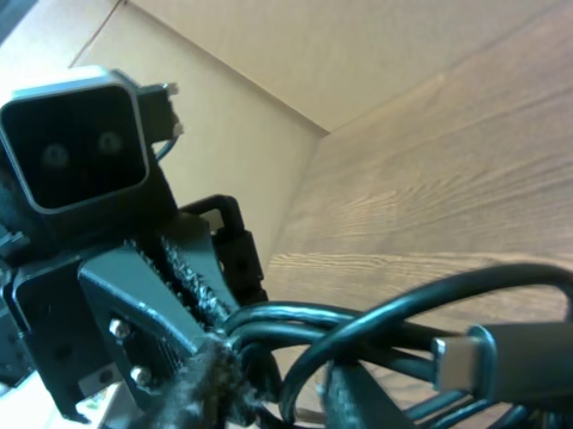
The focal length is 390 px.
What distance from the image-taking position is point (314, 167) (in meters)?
1.090

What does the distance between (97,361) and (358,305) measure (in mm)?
502

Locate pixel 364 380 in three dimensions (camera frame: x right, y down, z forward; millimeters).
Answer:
(14, 30, 70)

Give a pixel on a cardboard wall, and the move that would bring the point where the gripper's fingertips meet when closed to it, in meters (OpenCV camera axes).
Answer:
(300, 60), offset (0.032, -0.383, 0.777)

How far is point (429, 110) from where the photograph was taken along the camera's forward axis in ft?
2.287

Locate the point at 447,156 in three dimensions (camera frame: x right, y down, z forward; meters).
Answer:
(0.245, -0.088, 0.592)

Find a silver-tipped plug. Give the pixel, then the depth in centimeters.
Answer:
[467,355], 7.0 centimeters

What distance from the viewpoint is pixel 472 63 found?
0.649 meters

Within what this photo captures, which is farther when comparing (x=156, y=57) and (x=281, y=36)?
(x=156, y=57)

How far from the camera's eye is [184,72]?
104.2 centimetres

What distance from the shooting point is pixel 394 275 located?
57.1 cm

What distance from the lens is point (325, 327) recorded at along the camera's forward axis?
0.295 ft

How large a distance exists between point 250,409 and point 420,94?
0.762 meters

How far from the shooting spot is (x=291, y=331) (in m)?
0.091

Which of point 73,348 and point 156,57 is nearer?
point 73,348

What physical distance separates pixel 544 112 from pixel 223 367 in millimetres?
527

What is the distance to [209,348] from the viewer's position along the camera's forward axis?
85mm

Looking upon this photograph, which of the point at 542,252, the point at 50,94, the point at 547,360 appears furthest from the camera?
the point at 542,252

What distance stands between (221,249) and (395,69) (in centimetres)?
70.6
